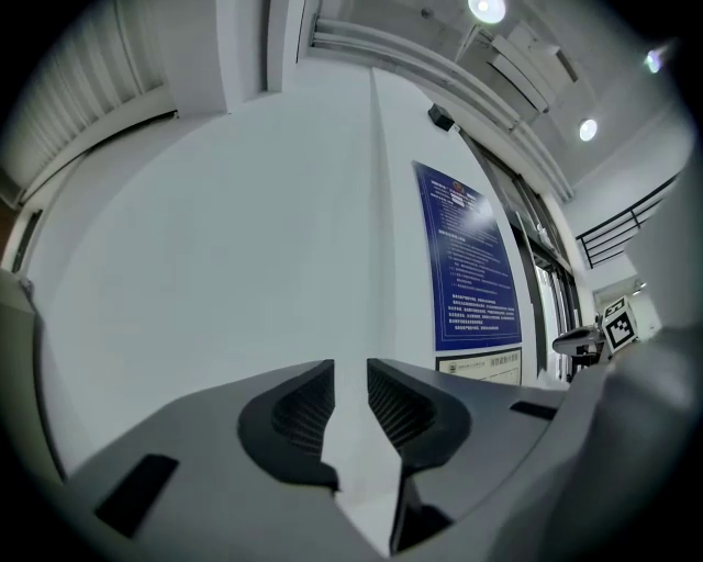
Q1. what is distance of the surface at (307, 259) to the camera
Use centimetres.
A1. Depth: 23.2 centimetres.

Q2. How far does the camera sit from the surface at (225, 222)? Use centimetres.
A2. 22.1 centimetres or so.

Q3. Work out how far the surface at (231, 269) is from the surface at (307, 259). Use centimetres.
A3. Approximately 11.0 centimetres.

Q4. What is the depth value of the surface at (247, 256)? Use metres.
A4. Somewhere near 0.213 metres.

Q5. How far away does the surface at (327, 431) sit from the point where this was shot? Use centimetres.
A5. Around 16.5 centimetres.

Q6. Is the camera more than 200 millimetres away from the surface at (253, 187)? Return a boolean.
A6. True

